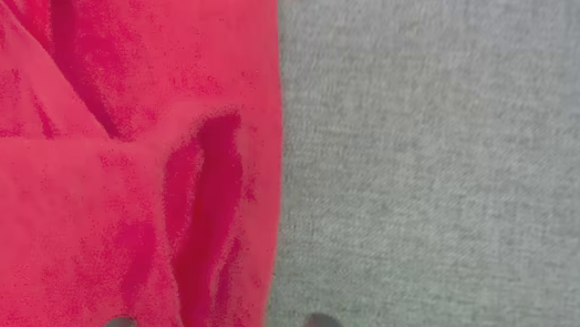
- What's the depth of pixel (519, 258) in this frame (centimetres)?
= 15.9
- Give the depth of pixel (247, 290) relative to the camera. (in centimetres)
= 14.7
- What's the as-the-crow-flies distance from pixel (32, 95) to pixel (247, 290) (centimetres)?
= 8.3
- Find the depth of pixel (32, 95). (in centimetres)
= 15.3
- Please compute the straight-line distance between pixel (454, 300) and pixel (316, 201). (in centimetres)
= 4.6
- Of pixel (189, 177) and pixel (476, 78), which one is farther from the camera?
= pixel (476, 78)
